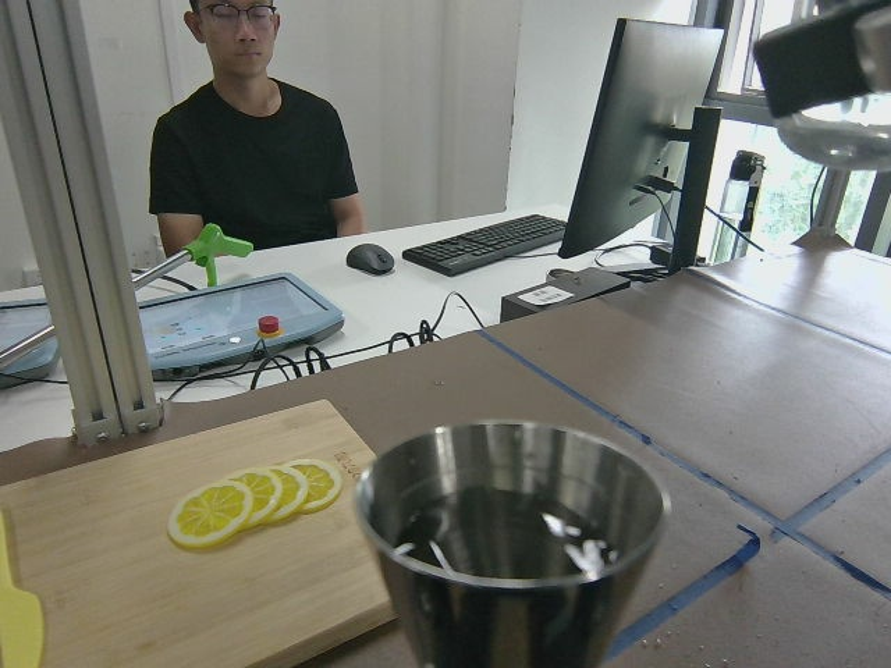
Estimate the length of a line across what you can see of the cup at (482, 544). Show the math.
Actual size ≈ 4.6 cm
Edges: (371, 544), (653, 544)
Size in the image = 653 - 371 = 282 px
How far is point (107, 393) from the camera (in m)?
0.532
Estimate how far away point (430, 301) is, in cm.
112.1
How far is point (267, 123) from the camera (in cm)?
150.2
